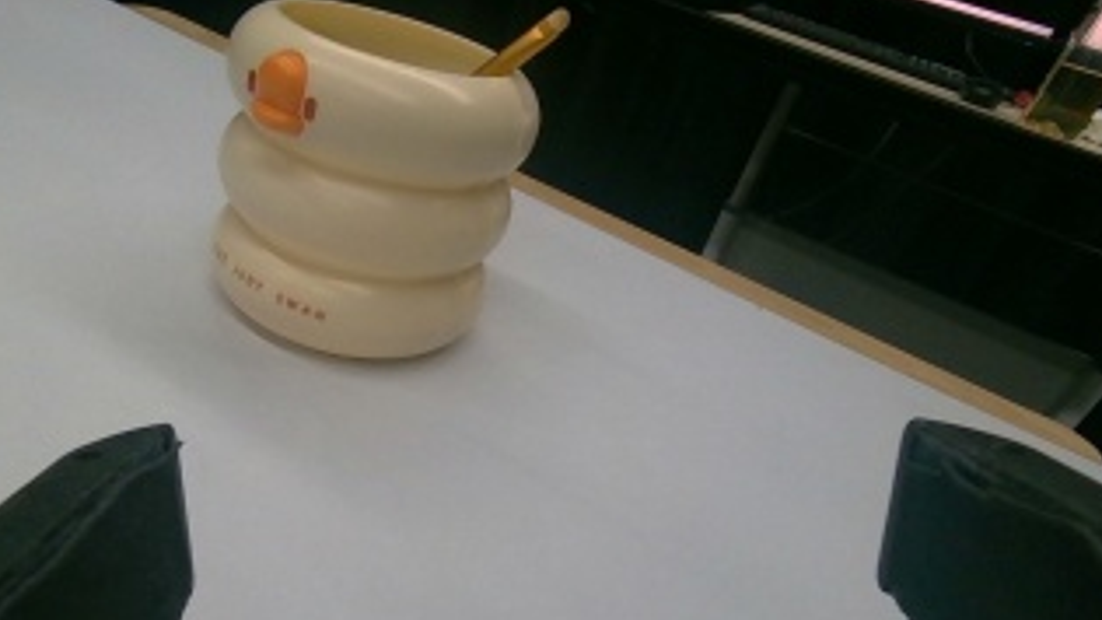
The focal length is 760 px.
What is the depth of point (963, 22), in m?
1.33
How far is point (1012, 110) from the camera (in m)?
1.13
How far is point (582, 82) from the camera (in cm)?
165.4
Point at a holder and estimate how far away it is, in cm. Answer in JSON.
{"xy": [369, 176], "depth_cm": 22.6}
